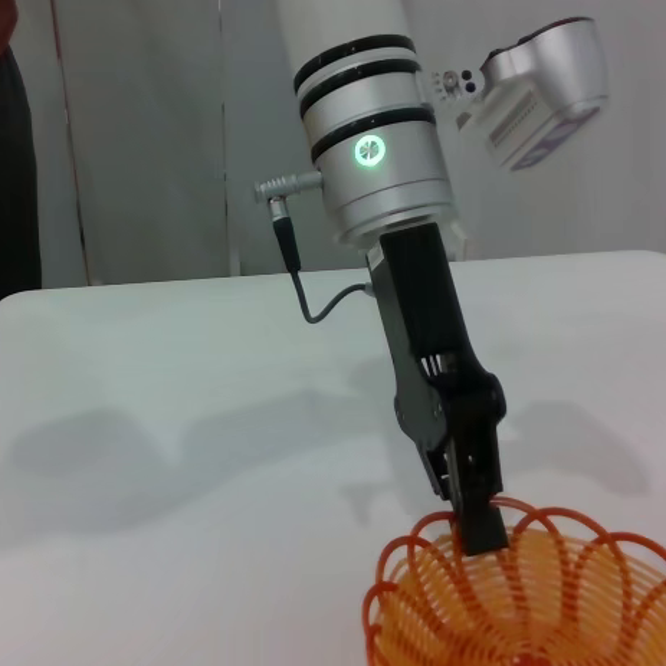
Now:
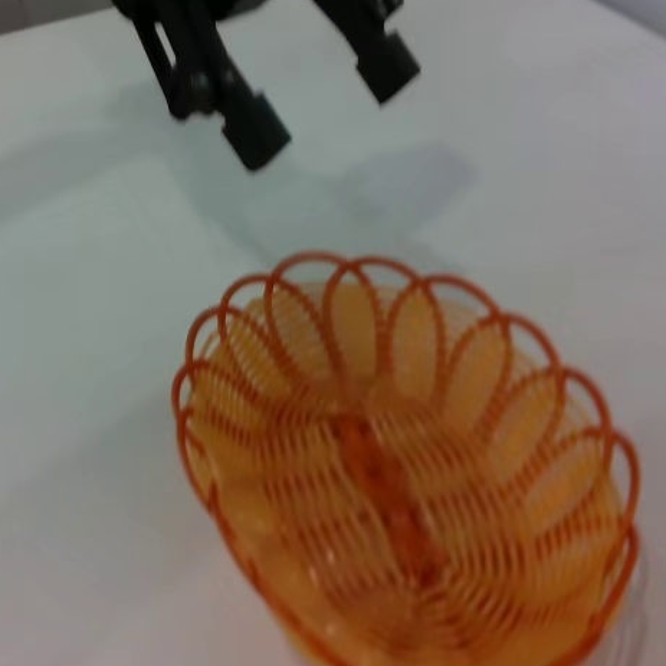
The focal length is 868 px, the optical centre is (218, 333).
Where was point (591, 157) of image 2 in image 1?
out of view
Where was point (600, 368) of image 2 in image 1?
out of view
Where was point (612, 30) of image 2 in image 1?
out of view
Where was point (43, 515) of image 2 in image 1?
out of view
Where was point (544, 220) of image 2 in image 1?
out of view
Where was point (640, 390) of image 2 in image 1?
out of view
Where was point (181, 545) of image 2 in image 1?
out of view
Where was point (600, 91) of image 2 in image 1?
out of view
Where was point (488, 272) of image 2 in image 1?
out of view
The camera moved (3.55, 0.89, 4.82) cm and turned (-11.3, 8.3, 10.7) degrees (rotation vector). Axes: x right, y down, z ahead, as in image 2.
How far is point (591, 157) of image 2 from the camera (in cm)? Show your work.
Same point in image 1: out of view, so can't triangulate
Estimated depth: about 51.1 cm
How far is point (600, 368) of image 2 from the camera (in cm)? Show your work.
Same point in image 1: out of view, so can't triangulate
Estimated depth: about 39.1 cm
